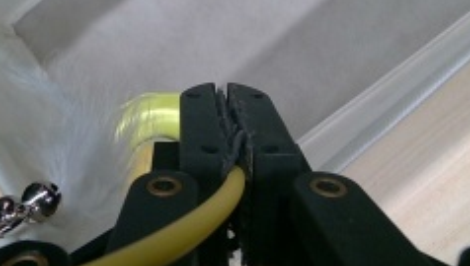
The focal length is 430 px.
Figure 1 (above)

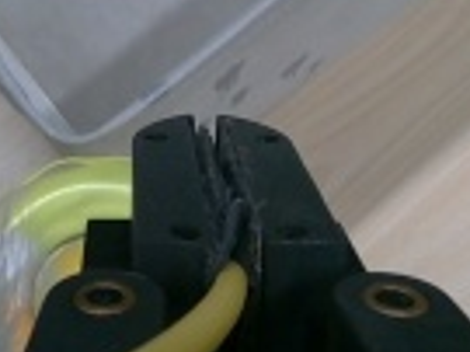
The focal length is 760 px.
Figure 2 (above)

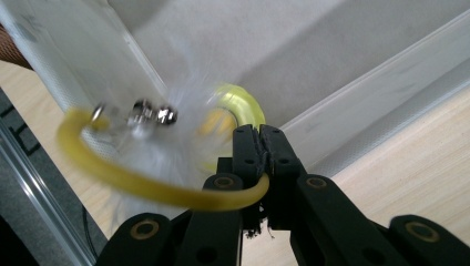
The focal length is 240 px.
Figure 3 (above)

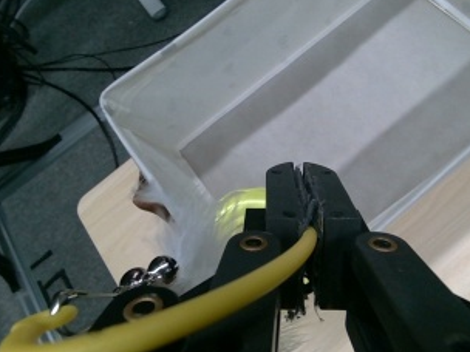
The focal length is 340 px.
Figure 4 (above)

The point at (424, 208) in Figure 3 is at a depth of 0.30 metres.
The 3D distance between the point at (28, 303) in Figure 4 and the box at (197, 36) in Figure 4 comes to 1.26 metres.
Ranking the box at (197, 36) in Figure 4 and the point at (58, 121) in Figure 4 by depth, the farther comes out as the point at (58, 121) in Figure 4.
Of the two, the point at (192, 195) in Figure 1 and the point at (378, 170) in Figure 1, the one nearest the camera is the point at (192, 195) in Figure 1.
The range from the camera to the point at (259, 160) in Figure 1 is 0.09 metres.
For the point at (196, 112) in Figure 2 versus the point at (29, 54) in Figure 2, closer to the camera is the point at (196, 112) in Figure 2.
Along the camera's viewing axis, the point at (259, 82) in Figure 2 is 0.37 metres out.
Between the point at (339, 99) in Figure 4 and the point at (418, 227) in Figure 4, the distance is 0.21 metres.
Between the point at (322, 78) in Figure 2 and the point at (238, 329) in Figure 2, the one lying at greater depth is the point at (322, 78) in Figure 2.
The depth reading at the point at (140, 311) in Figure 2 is 0.08 metres.
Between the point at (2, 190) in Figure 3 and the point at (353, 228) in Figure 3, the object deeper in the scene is the point at (2, 190) in Figure 3.
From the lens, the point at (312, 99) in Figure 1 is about 0.39 metres away.
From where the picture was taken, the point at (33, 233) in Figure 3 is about 1.02 metres away.
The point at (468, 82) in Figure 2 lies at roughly 0.47 metres from the camera.
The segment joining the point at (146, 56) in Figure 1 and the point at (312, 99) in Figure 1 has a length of 0.16 metres.
